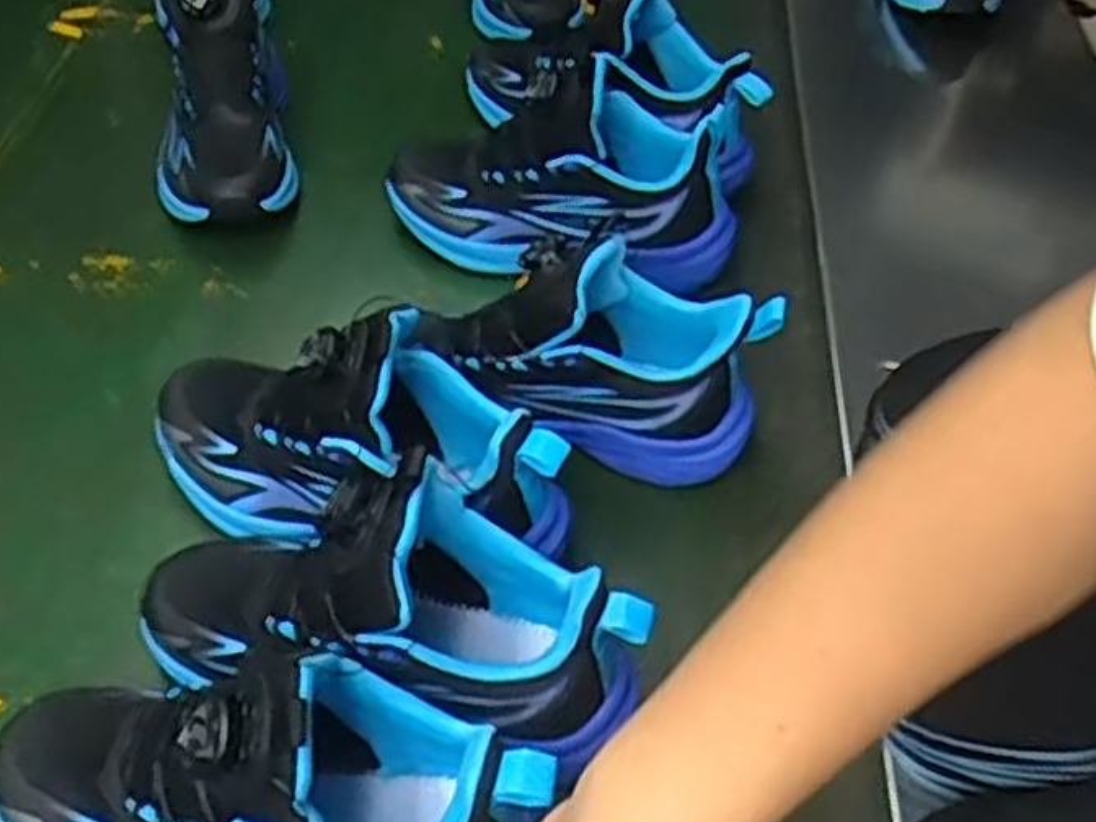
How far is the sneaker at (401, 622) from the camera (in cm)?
47.6
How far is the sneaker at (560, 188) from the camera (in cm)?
69.0
